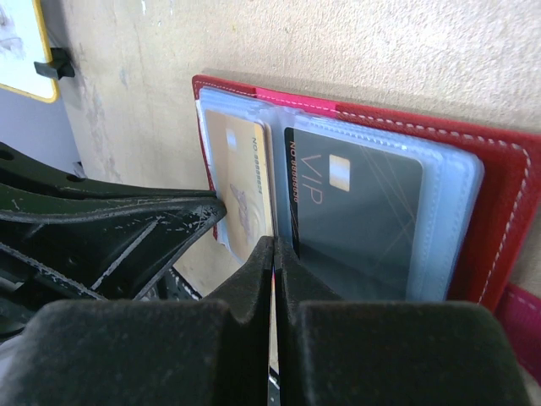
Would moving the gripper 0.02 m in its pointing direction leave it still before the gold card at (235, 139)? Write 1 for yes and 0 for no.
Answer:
1
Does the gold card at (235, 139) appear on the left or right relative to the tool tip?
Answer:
left
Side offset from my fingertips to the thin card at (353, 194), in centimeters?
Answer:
I'd say 2.6 cm to the right.
